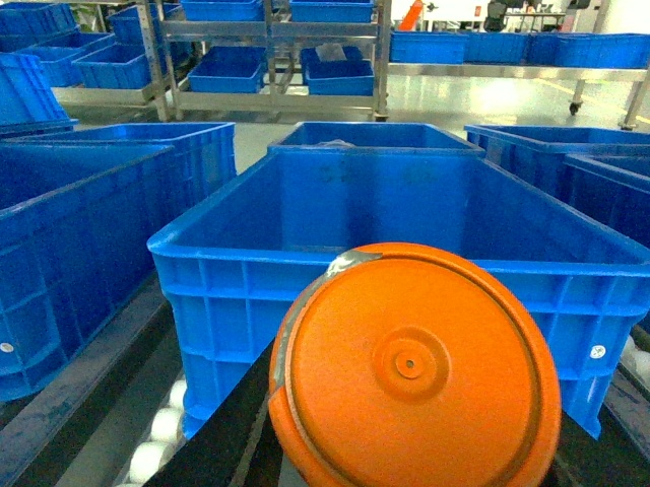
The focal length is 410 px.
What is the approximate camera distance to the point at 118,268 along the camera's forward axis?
478mm

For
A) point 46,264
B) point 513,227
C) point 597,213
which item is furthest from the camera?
point 597,213

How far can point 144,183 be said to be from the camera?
55.8cm

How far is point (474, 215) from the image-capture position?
1.950 ft

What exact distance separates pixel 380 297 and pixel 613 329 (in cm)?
25.3

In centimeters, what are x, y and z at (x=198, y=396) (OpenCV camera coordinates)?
(-9.6, 10.4, 29.4)

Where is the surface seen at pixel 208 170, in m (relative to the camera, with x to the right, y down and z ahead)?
(-0.261, -0.174, 0.864)

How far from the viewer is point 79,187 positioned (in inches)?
15.96

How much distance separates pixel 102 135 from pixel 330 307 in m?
1.101

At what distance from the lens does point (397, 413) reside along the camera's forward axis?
62mm

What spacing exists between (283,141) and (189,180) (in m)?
0.189

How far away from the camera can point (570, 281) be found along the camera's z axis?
235 millimetres

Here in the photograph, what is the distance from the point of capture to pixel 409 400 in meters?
0.062

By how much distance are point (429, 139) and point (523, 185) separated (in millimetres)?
594

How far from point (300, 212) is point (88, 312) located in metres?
0.331

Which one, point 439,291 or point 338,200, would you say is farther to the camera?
point 338,200

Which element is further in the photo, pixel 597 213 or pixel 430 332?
pixel 597 213

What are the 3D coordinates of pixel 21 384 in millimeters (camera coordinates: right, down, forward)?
(-262, 111, 343)

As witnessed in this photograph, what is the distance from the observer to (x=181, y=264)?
0.247m

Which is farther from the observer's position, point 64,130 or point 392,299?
point 64,130

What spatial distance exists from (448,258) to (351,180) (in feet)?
1.871

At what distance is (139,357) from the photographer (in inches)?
15.87

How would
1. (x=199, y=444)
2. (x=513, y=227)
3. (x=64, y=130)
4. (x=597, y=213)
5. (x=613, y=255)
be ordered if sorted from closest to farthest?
(x=199, y=444), (x=613, y=255), (x=513, y=227), (x=597, y=213), (x=64, y=130)
